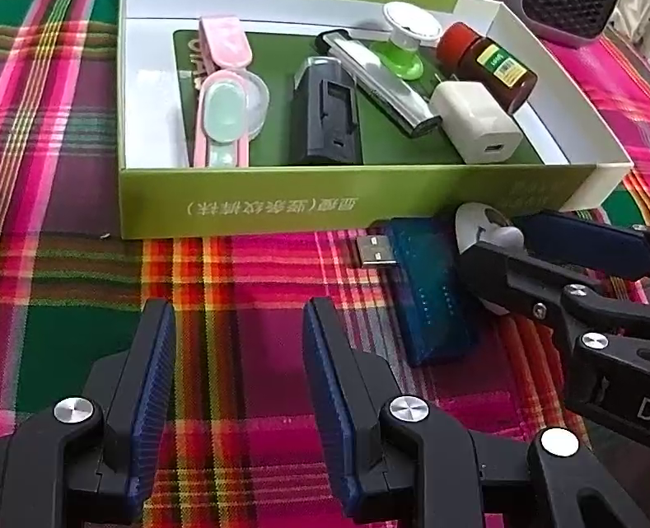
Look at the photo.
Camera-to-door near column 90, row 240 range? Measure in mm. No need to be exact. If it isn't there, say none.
none

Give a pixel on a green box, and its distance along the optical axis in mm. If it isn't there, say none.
column 318, row 198, 171 millimeters

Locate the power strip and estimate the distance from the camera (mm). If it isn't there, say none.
none

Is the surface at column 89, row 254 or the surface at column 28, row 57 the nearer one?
surface at column 89, row 254

